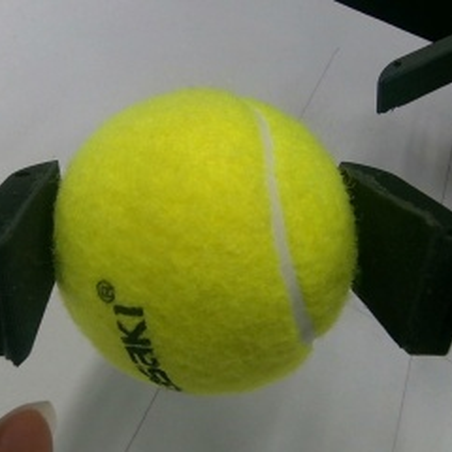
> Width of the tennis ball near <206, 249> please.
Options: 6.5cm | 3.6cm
6.5cm
